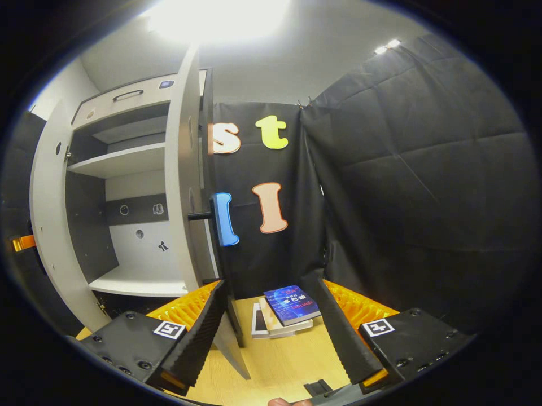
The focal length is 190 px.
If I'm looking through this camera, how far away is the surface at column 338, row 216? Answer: The surface at column 338, row 216 appears at a camera distance of 36.9 in.
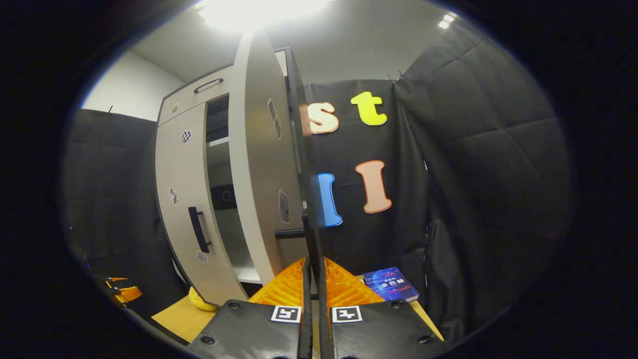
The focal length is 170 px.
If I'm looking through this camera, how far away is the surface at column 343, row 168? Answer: The surface at column 343, row 168 appears at a camera distance of 35.4 in.
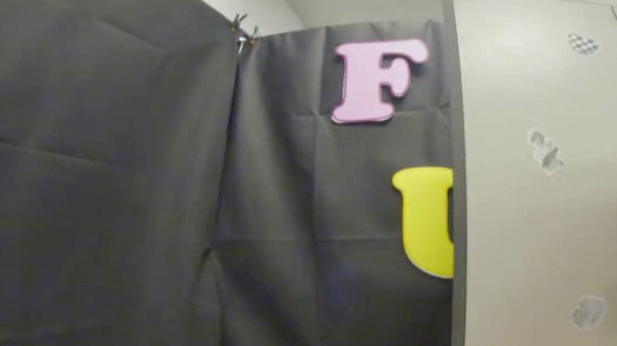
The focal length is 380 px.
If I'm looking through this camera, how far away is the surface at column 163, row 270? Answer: The surface at column 163, row 270 appears at a camera distance of 35.4 in.
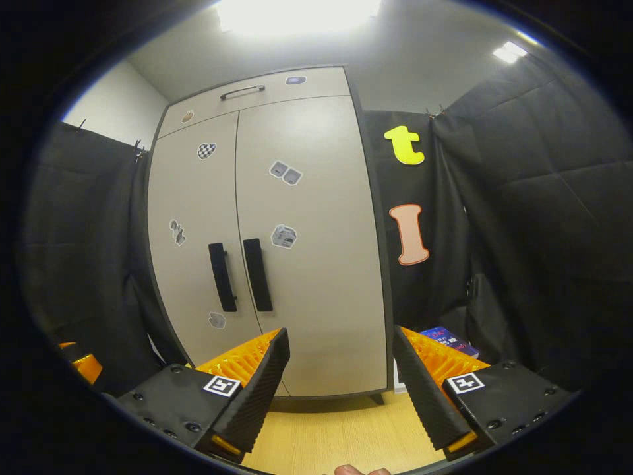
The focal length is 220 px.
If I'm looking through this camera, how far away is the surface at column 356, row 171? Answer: The surface at column 356, row 171 appears at a camera distance of 14.1 in.
